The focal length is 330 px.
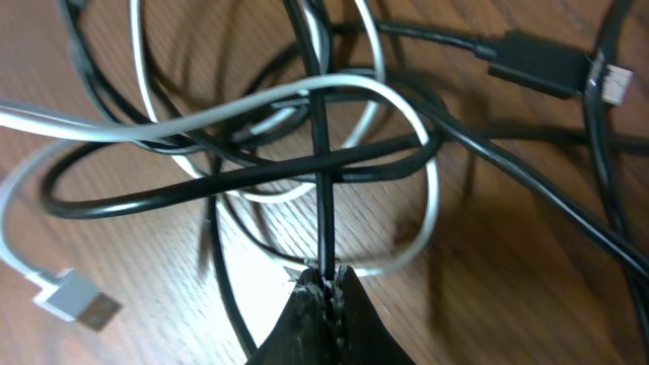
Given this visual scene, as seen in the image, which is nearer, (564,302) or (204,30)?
(564,302)

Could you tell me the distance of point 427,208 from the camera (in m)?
0.124

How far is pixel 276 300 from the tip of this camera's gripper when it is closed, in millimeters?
59

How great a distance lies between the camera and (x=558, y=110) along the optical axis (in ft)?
0.368

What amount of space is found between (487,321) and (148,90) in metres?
0.182

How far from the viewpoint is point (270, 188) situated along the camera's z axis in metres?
0.145

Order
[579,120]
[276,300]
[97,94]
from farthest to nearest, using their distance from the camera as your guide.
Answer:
[97,94] > [276,300] > [579,120]

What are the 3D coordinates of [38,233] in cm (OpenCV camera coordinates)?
(-16.9, 3.2, 19.4)

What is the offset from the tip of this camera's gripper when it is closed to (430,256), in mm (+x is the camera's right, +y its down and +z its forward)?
(42, -6, 31)

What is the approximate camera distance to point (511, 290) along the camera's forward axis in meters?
0.118

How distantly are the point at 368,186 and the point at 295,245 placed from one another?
41 millimetres

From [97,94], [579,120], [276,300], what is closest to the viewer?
[579,120]

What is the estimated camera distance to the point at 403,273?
0.129 m

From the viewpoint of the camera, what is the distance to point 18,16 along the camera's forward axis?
0.193 meters

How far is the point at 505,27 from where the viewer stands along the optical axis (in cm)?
11.6

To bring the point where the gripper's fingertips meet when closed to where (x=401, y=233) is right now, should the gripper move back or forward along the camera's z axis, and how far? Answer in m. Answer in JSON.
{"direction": "forward", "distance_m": 0.034}

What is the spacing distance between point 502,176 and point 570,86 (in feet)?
0.117

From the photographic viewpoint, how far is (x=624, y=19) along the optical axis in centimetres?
10.5

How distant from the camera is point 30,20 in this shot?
7.49 inches

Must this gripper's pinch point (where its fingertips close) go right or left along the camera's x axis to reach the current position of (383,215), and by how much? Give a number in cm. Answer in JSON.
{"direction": "right", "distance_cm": 2.5}

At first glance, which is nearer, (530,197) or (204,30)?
(530,197)

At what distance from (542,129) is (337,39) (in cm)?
8.4

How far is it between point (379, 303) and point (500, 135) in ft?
0.258

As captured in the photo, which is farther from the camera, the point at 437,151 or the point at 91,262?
the point at 91,262

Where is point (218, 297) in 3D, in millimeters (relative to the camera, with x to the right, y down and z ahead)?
(-49, 56, 156)

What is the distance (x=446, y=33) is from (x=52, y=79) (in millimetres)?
211

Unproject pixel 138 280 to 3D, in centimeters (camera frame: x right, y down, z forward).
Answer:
(-9.6, 5.2, 17.1)
